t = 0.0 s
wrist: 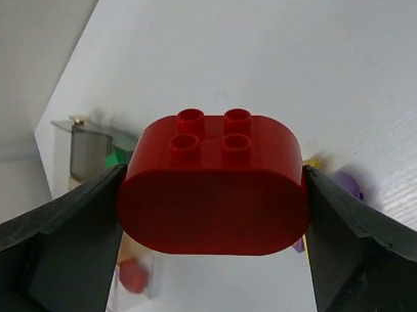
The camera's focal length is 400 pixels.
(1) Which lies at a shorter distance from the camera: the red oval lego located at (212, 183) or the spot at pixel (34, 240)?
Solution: the spot at pixel (34, 240)
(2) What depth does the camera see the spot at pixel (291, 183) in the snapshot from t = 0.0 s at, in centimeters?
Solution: 11.7 centimetres
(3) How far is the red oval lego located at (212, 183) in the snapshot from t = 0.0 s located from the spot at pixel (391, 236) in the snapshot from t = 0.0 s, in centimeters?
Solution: 5.3 centimetres
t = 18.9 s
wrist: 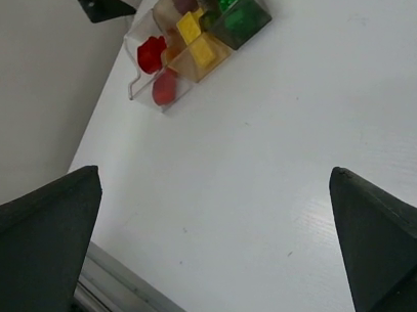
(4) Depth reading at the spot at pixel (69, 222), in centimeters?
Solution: 12.6 centimetres
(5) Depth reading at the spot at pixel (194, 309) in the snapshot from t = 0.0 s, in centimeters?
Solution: 54.2 centimetres
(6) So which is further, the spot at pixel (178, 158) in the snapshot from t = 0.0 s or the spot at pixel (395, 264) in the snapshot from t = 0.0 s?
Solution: the spot at pixel (178, 158) in the snapshot from t = 0.0 s
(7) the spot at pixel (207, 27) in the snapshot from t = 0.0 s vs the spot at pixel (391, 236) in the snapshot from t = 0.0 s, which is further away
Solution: the spot at pixel (207, 27) in the snapshot from t = 0.0 s
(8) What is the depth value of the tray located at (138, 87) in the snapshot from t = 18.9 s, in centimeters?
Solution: 64.1 centimetres
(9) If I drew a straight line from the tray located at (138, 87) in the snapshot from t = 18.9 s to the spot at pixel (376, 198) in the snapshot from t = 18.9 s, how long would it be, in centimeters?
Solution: 56.9 centimetres
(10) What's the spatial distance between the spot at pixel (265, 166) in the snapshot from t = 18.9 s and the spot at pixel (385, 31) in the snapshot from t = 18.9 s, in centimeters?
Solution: 20.1 centimetres
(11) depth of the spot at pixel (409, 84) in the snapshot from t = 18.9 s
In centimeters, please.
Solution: 37.8 centimetres
